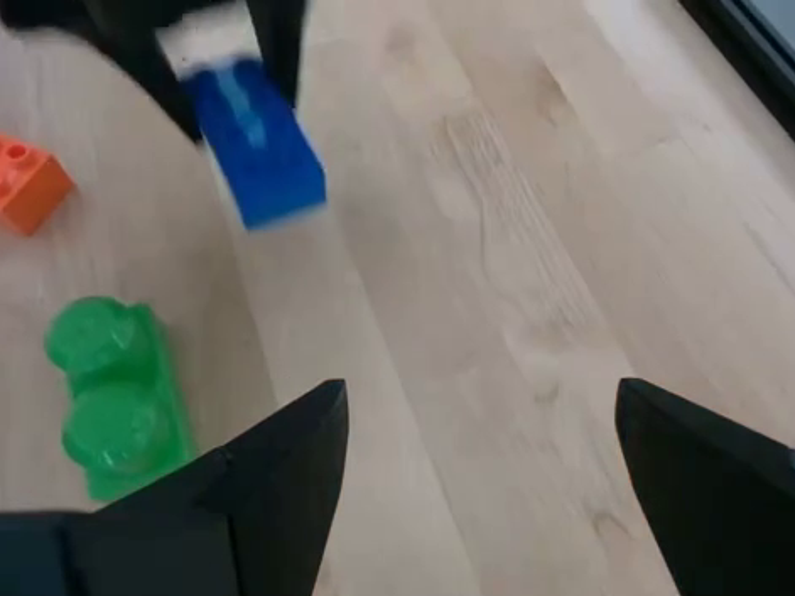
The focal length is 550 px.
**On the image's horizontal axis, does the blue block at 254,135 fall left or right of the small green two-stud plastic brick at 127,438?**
right

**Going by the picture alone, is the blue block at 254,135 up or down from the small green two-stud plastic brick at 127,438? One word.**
up

